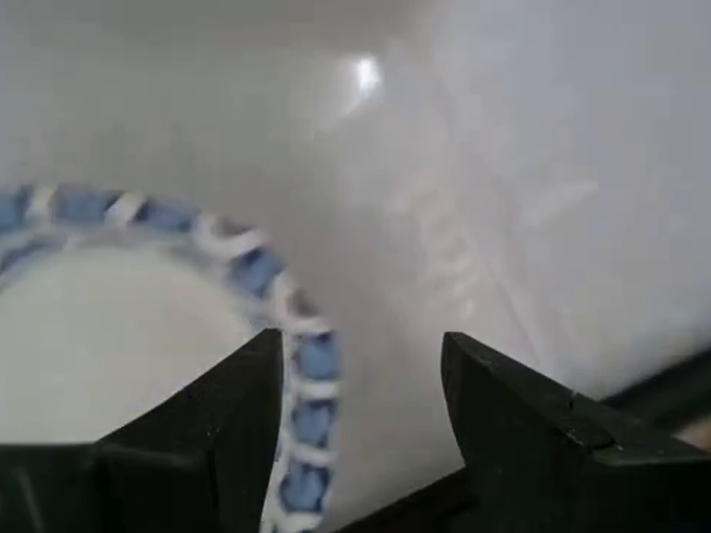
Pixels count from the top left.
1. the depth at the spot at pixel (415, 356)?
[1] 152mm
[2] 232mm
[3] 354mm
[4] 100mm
[2]
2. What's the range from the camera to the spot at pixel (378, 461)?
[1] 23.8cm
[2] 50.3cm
[1]
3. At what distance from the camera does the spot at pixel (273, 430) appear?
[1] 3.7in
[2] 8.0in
[1]
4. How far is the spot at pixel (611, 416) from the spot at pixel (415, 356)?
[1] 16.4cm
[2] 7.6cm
[1]
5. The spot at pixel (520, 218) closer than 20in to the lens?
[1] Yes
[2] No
[1]
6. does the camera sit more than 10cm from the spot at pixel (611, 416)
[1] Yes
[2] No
[2]
